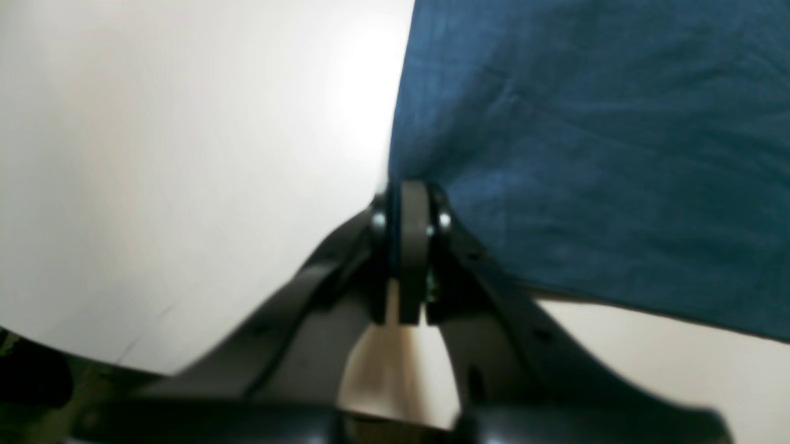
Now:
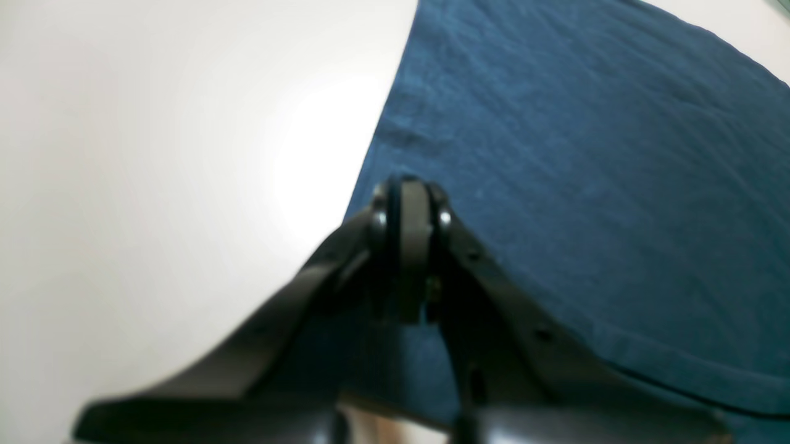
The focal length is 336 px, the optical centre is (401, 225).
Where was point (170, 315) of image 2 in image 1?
[277, 61]
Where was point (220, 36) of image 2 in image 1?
out of view
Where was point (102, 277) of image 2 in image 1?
[217, 37]
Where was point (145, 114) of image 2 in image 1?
out of view
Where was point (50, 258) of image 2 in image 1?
[173, 27]
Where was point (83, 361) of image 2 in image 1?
[218, 96]
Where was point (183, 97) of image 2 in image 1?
out of view
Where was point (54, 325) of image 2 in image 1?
[189, 73]
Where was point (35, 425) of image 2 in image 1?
[193, 140]
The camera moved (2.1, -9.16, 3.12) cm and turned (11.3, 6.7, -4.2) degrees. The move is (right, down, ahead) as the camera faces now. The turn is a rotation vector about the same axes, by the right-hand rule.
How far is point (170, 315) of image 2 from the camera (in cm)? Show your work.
Same point in image 1: (277, 61)
Lens distortion: small
Without the rotation = (277, 61) rotated by (-11.3, -6.7, 4.2) degrees = (252, 122)
Shift in y = 122 − 315 = -193 px
Pixels from centre = 122 − 225 = -103 px
Depth = (focal length × move down − pixels from centre × move ahead) / shift = (336 × (-9.16) − (-103) × 3.12) / (-193) = (-3077.76 − (-321.36)) / (-193) = -2756.4 / (-193) = 14.3 cm
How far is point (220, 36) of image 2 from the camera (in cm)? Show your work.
Same point in image 1: out of view, so can't triangulate
Depth by eye ≈ 20.0 cm
